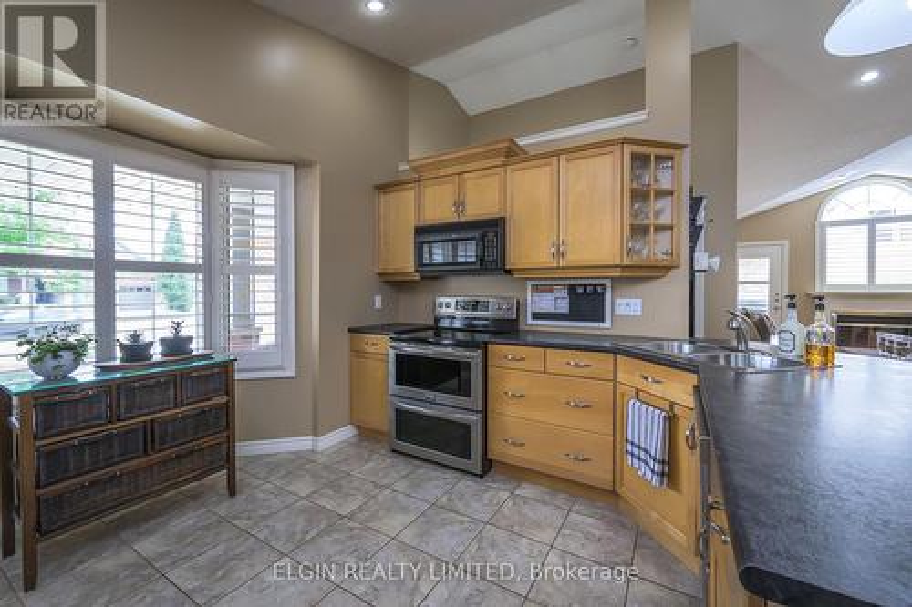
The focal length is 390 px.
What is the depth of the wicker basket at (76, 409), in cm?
172.0
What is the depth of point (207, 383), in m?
2.221
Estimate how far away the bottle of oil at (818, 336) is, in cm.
161.0
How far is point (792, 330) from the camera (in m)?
1.764
